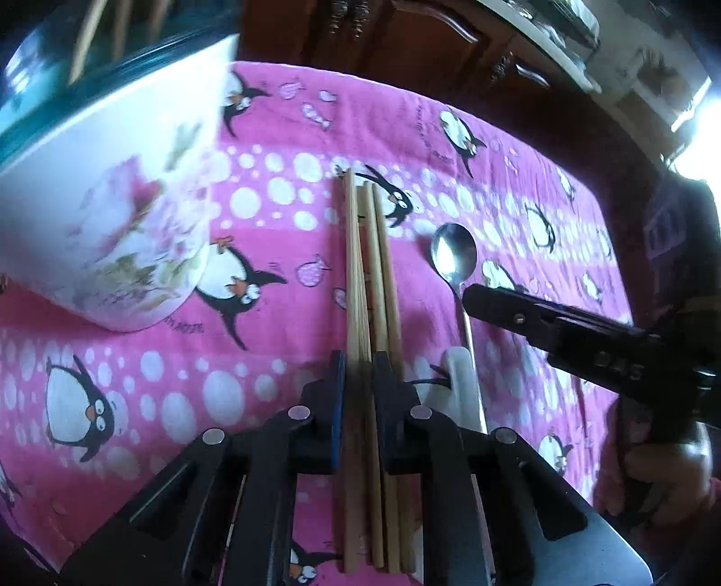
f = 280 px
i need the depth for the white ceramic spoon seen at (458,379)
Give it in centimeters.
The depth is 13.8 cm.
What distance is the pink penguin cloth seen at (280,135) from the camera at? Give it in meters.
I'd estimate 0.162 m.
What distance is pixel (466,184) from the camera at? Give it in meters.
It's 0.213 m away.
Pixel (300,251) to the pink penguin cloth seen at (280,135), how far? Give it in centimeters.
Somewhere around 9.0 cm.
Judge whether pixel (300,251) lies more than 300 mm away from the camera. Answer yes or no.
no
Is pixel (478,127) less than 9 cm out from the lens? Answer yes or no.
no
